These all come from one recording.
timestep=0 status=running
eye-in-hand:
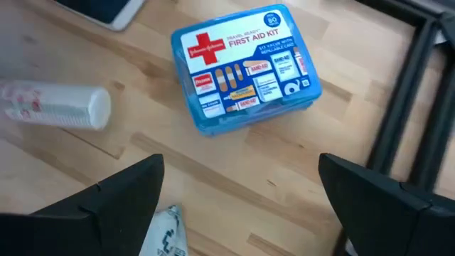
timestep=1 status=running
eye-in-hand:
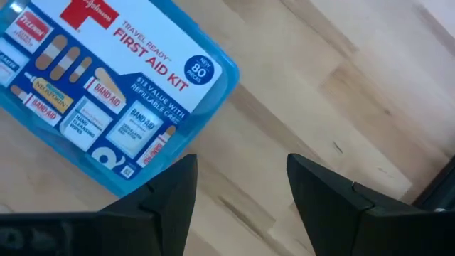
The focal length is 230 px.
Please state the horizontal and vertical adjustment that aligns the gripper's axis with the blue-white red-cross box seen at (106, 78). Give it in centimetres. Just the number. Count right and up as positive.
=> [-9.3, +3.1]
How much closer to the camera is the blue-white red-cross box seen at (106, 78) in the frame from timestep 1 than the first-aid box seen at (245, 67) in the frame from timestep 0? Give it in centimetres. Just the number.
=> 10.9
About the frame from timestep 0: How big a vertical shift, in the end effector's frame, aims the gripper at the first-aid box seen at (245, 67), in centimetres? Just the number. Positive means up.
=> +2.5
